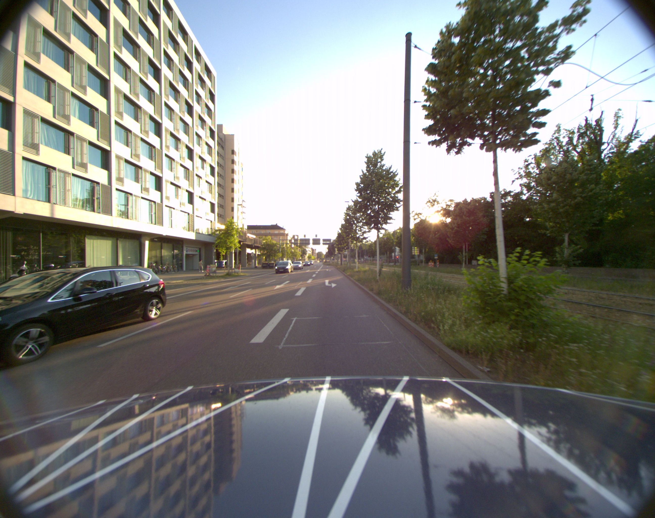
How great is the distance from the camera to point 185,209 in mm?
28336

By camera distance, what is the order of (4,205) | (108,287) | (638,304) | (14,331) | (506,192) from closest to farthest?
(14,331) < (108,287) < (638,304) < (4,205) < (506,192)

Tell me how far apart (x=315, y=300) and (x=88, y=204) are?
65.3 feet

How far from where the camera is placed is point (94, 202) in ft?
57.7

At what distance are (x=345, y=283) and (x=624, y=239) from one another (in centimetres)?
2593

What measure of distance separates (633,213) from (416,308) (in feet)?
85.9

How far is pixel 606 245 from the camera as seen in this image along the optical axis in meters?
22.4

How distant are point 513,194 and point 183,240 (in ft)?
156

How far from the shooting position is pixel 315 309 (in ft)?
25.8

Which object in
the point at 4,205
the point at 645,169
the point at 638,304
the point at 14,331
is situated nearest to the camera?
the point at 14,331

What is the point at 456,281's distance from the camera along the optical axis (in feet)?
46.7

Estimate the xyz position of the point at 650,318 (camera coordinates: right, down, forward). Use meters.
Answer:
(7.76, 1.36, 5.56)

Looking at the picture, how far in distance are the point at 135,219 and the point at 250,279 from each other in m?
11.9

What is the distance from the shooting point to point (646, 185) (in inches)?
686

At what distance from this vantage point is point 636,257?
19.3m

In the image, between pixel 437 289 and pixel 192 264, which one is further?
pixel 192 264

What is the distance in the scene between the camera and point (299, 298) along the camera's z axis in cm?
1006

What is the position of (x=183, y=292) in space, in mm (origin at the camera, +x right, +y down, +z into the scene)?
(-8706, 1821, 13812)

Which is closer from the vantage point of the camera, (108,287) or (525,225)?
(108,287)

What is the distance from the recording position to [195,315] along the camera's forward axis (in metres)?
7.46

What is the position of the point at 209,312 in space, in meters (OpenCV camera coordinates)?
(-4.08, 1.75, 7.88)

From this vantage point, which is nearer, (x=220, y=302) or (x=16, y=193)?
(x=220, y=302)

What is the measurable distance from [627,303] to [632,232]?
20771 millimetres
